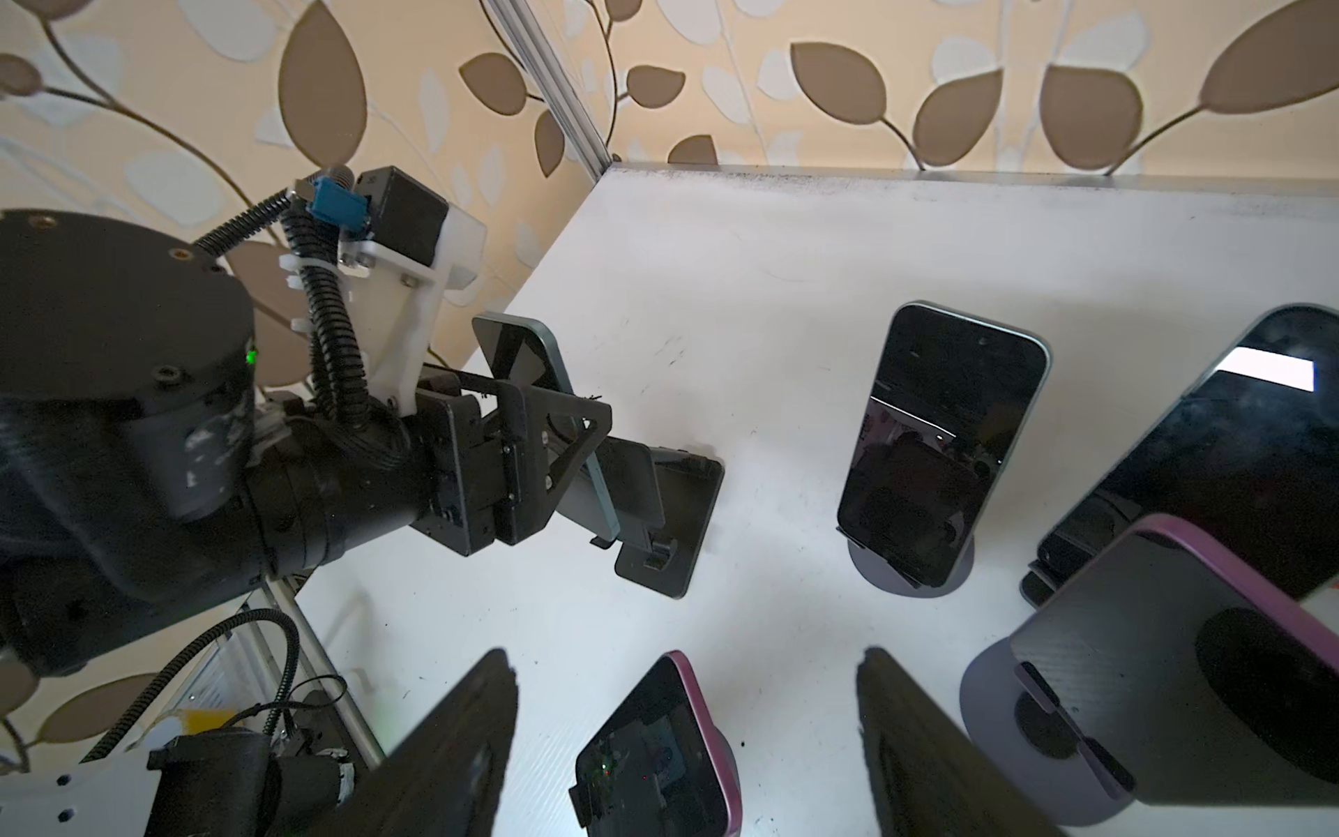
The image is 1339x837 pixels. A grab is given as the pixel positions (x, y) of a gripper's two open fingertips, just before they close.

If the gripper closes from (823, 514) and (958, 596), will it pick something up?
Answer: No

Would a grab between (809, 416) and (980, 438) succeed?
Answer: No

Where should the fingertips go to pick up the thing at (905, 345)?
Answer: [[877, 349], [1051, 415]]

